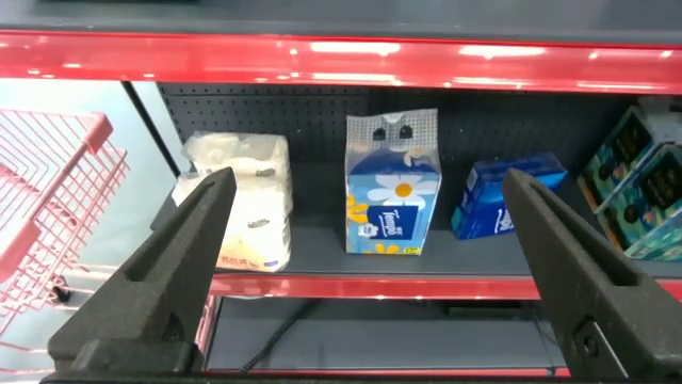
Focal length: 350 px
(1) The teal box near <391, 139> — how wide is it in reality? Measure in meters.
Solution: About 0.132 meters.
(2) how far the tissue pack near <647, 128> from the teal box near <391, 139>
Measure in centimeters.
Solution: Just about 43.5 centimeters.
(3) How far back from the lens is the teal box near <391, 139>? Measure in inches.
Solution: Roughly 19.9 inches from the viewpoint.
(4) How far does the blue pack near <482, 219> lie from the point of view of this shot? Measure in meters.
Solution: It's about 0.614 meters away.
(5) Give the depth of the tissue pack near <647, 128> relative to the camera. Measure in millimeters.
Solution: I'd say 581 millimeters.
